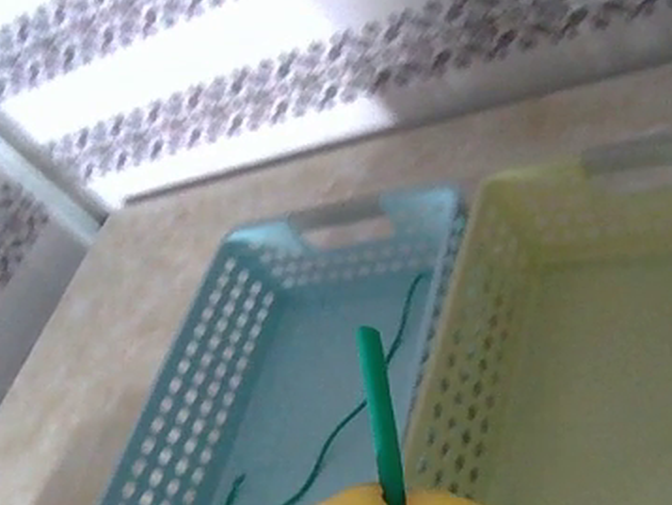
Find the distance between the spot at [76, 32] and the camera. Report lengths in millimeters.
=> 735 millimeters
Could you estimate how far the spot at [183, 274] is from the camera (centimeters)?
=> 74.1 centimeters
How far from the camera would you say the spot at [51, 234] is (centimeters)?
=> 93.0 centimeters
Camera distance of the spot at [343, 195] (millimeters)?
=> 677 millimeters
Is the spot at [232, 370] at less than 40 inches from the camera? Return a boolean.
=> True
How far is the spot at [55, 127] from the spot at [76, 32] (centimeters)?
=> 15.6 centimeters
